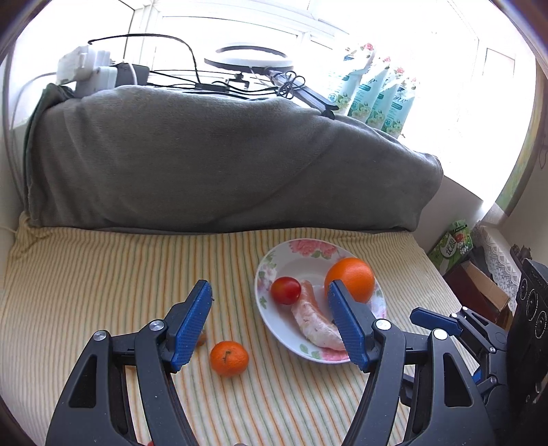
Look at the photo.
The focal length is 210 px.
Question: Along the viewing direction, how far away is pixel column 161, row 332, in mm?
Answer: Approx. 69 mm

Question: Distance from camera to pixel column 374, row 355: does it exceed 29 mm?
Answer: Yep

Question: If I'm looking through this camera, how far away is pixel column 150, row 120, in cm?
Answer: Approx. 16.6 cm

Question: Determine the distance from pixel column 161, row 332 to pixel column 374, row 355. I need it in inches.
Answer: Approx. 3.3 in

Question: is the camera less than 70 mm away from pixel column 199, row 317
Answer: Nope

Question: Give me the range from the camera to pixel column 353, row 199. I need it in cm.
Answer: Approx. 34.1 cm

